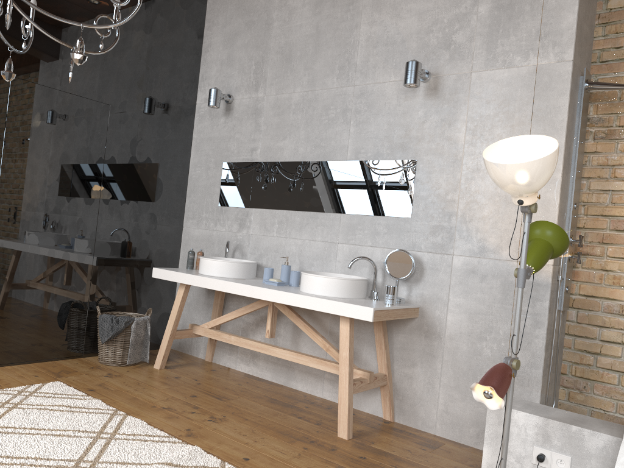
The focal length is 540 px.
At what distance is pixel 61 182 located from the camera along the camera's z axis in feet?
13.1

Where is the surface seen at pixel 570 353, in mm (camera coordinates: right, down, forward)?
(1097, 505, 2291)

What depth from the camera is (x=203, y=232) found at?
4730 millimetres

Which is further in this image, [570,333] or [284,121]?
[284,121]

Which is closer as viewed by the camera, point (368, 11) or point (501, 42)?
point (501, 42)

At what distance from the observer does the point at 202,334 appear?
4.23 m

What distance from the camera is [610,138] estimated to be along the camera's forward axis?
88.9 inches

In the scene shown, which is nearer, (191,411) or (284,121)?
(191,411)

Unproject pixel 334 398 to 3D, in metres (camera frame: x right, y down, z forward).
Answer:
(0.15, 1.14, 3.76)

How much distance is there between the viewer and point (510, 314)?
3.07m

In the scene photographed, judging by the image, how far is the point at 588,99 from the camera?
2.32 m

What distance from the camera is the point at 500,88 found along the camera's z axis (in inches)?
126

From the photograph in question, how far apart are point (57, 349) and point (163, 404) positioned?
49.9 inches

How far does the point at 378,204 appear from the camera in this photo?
3653 mm

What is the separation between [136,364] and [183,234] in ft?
4.07

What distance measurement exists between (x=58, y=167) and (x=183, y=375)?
5.88ft

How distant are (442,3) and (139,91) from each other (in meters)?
2.49

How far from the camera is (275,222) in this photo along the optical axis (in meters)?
4.22

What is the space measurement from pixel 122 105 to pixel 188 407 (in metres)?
2.46

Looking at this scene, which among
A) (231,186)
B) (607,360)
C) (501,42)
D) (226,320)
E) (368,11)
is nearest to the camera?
(607,360)

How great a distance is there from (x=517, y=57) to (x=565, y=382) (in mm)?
1880

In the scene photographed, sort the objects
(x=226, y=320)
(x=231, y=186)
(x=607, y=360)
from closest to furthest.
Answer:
(x=607, y=360) < (x=226, y=320) < (x=231, y=186)

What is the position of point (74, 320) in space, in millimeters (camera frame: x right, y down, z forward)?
(-1832, 664, 4160)
